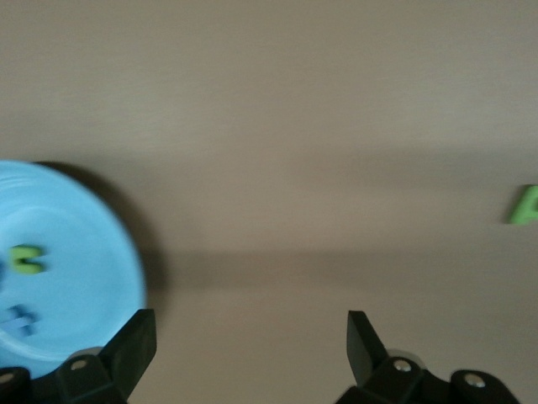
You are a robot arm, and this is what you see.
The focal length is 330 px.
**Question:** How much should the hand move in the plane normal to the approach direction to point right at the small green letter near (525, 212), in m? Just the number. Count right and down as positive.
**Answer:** (0.200, -0.050)

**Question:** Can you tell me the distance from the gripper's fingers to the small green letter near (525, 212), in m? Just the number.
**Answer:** 0.222

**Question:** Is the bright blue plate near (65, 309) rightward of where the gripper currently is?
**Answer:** no

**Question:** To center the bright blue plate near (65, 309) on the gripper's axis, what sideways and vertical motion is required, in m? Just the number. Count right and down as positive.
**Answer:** (-0.170, 0.039)

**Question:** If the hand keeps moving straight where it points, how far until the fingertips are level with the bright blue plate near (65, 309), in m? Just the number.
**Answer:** 0.116

